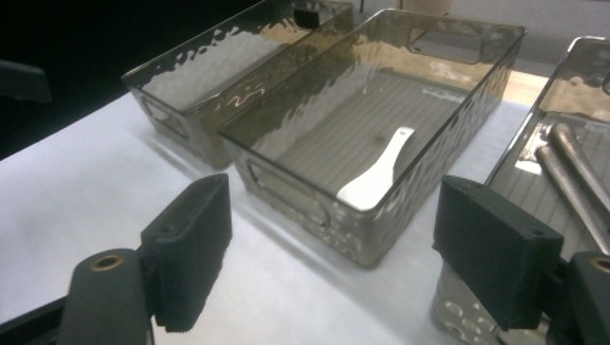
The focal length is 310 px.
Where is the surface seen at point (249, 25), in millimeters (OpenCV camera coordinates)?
(-81, -219, 462)

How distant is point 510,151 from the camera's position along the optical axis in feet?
0.64

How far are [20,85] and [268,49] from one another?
339mm

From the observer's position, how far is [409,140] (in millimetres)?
309

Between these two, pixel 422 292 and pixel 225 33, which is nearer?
pixel 422 292

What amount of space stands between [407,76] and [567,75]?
0.16 meters

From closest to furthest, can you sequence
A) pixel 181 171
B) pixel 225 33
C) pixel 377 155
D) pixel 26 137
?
pixel 377 155 < pixel 181 171 < pixel 225 33 < pixel 26 137

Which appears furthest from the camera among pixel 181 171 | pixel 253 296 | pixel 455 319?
pixel 181 171

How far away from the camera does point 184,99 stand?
432 mm

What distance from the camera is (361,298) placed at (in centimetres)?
22.1

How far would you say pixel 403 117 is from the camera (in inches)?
13.58

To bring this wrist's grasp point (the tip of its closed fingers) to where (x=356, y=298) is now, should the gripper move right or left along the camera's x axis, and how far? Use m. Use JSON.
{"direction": "right", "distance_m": 0.028}

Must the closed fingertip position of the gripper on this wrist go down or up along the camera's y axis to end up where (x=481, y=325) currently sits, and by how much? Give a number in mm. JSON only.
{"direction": "down", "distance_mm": 75}

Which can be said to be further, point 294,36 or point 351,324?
point 294,36

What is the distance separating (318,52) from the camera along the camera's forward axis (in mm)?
370

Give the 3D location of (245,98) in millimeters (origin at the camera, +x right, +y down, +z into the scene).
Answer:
(-60, -75, 316)

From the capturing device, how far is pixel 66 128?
446 mm

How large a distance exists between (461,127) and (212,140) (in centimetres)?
22.5

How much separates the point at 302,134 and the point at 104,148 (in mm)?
259

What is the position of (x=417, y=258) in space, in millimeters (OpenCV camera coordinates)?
(85, 65, 235)

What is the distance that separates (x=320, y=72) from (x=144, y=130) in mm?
248

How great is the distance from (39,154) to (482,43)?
1.819ft

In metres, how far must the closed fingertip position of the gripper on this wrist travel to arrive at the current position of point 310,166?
0.20

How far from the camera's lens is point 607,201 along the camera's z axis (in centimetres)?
23.7

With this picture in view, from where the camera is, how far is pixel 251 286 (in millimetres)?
241

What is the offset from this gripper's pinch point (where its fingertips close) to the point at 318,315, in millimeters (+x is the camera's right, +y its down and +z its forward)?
(1, 94, 106)
